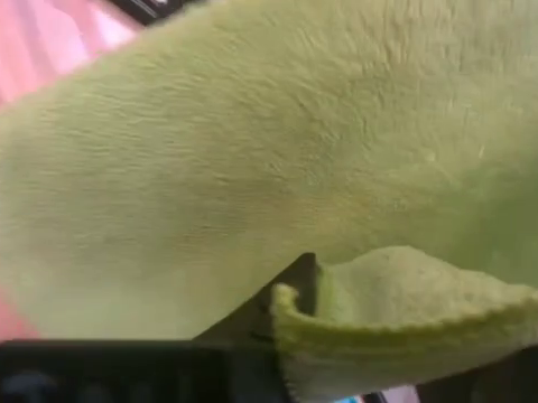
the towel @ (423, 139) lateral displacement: Right: 3 cm.
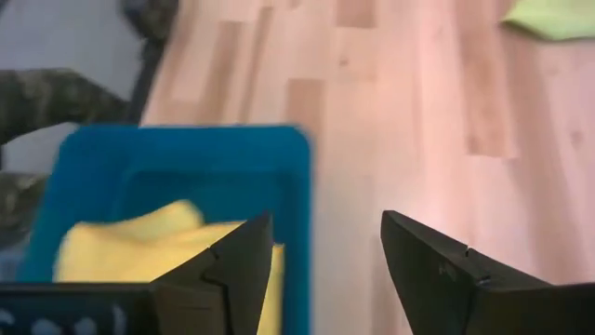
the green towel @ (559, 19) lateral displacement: Right: 28 cm.
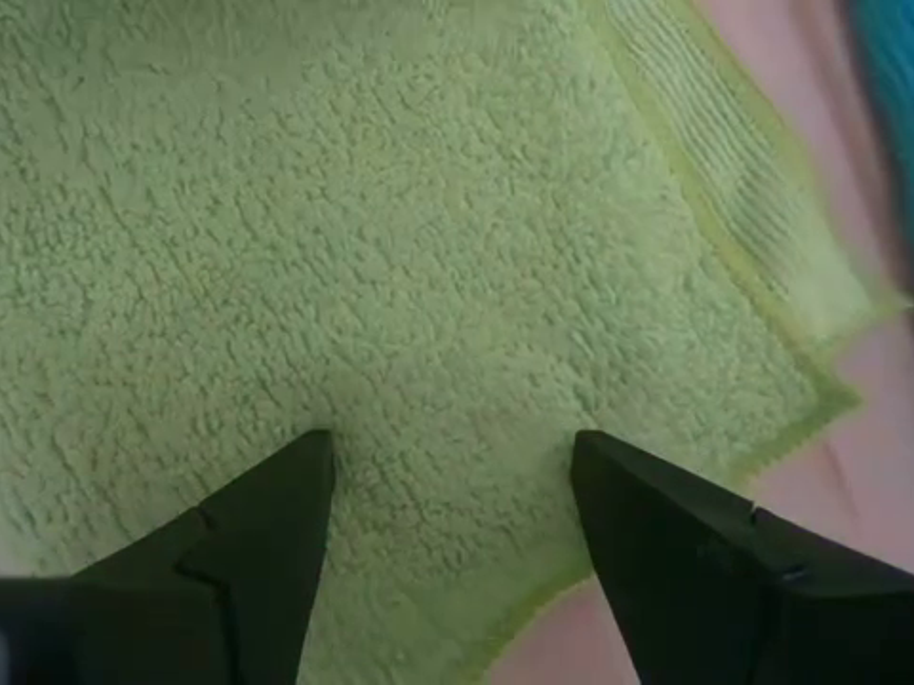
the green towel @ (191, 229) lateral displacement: Left: 5 cm.
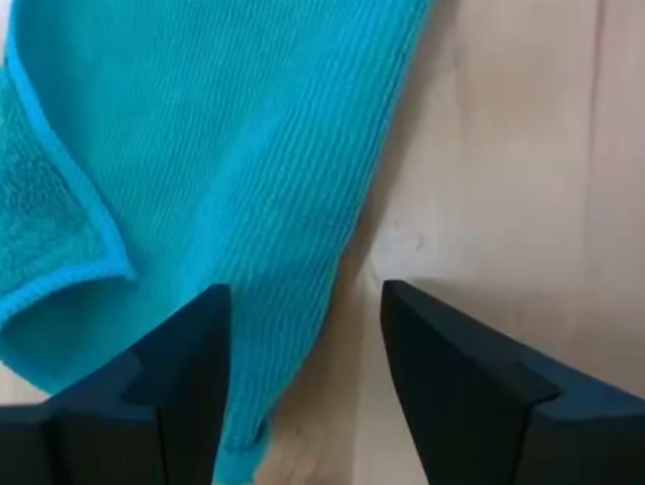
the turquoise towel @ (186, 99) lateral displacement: Left: 3 cm.
